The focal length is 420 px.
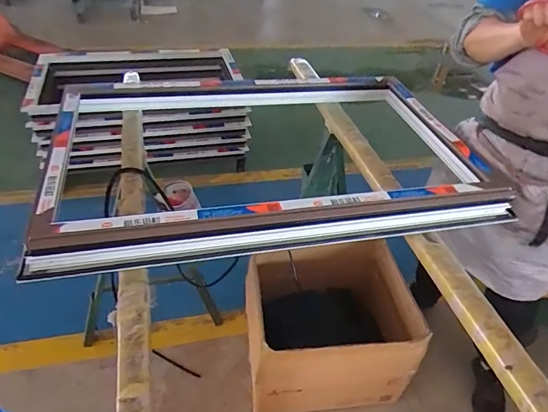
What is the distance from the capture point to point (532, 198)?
0.940 meters

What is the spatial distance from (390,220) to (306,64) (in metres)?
0.939

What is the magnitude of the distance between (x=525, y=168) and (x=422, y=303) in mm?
986

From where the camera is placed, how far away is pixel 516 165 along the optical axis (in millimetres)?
943

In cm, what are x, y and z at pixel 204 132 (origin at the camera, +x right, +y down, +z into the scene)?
(-36.7, -38.6, 220.7)

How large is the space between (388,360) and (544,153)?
69.0cm

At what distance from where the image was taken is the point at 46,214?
0.730m

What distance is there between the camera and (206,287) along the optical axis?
150.3 centimetres

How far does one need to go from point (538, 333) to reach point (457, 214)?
111.3 centimetres

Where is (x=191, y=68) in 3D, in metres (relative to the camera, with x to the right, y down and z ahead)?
(-0.514, -0.851, 2.608)

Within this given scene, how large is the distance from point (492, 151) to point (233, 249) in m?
0.657

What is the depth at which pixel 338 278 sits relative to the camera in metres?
1.645

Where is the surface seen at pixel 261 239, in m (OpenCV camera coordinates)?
(-0.025, 0.065, 0.813)

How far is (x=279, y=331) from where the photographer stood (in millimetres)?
1780

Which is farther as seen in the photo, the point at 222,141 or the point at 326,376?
the point at 222,141

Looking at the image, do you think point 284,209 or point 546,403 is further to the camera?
point 284,209

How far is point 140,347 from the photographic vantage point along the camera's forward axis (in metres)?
0.637

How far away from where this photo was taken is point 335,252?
1523 mm

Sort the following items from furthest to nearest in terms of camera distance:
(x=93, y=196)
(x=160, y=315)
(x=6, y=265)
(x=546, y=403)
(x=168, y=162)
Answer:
(x=168, y=162)
(x=93, y=196)
(x=6, y=265)
(x=160, y=315)
(x=546, y=403)

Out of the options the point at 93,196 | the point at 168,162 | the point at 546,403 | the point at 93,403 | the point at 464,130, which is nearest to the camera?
the point at 546,403

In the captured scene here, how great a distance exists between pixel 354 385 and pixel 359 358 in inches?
7.79

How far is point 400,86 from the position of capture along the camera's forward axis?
52.62 inches

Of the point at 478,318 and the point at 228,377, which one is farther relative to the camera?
the point at 228,377
